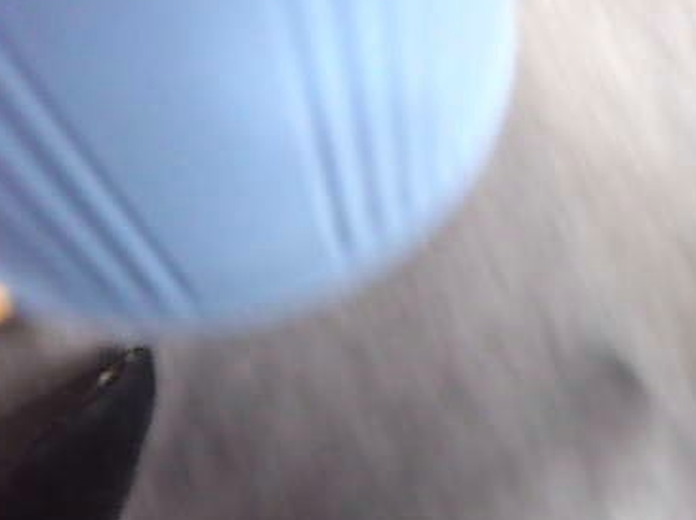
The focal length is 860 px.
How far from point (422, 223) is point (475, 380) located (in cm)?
2.8

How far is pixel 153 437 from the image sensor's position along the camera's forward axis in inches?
5.57

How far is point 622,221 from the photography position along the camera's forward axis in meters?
0.153

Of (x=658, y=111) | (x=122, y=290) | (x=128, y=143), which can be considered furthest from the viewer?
(x=658, y=111)

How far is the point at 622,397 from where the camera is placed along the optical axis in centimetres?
14.4

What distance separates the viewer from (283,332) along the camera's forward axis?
5.76 inches

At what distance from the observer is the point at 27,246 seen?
121 mm

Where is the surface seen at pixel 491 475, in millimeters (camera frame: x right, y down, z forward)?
(23, 34, 140)

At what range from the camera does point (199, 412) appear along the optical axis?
14.2 centimetres

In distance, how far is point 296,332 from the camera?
146mm

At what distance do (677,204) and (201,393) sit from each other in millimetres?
90

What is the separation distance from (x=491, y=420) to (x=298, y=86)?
6.4cm

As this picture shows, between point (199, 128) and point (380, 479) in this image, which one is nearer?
point (199, 128)

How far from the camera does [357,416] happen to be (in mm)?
143

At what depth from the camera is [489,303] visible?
0.148 meters

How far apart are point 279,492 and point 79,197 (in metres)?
0.056

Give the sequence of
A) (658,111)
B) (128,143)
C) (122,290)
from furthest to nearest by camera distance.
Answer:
(658,111) > (122,290) > (128,143)

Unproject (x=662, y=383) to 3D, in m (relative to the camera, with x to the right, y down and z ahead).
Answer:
(0.053, 0.021, 0.145)

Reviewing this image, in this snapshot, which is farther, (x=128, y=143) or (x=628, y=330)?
(x=628, y=330)

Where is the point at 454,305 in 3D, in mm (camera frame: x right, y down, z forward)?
(18, 8, 148)

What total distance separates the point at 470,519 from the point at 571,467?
0.018m

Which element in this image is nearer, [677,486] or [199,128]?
[199,128]

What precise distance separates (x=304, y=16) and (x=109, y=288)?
0.165 feet
